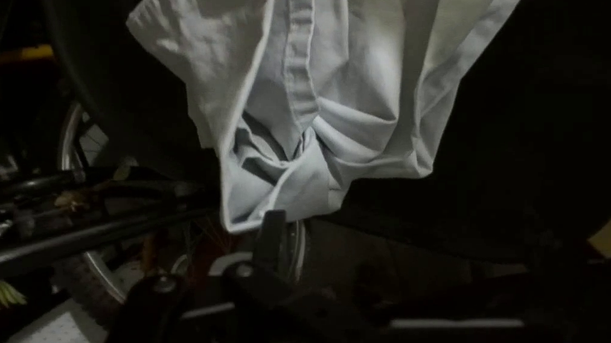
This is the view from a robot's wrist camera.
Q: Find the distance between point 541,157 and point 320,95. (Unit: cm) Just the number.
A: 14.0
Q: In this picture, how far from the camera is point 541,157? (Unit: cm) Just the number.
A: 26.2
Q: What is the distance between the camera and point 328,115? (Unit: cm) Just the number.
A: 24.0
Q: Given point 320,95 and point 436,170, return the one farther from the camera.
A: point 436,170
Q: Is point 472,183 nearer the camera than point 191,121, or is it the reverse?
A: point 472,183
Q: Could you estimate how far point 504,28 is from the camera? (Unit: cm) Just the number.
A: 24.5
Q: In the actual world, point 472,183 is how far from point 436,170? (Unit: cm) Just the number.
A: 2.4
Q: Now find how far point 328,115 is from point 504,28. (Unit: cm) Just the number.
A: 11.2
